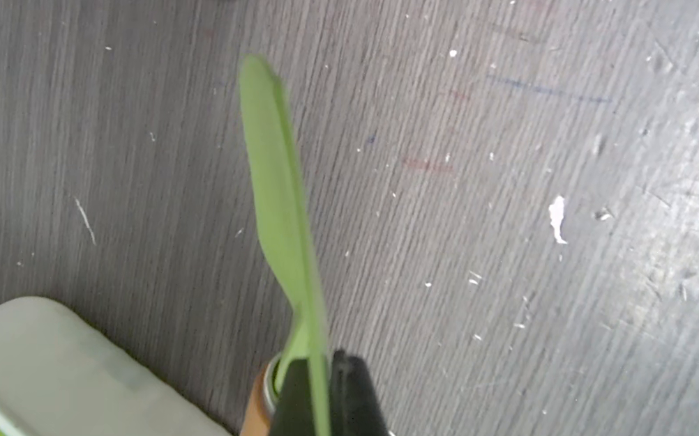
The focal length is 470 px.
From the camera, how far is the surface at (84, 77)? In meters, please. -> Roughly 0.199 m.
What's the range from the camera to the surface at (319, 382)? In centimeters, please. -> Roughly 8.8 cm.
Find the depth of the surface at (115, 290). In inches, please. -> Roughly 9.1 in.
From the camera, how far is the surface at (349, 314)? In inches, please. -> Roughly 8.0 in.
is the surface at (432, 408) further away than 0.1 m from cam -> Yep.
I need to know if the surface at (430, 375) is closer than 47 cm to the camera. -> Yep.
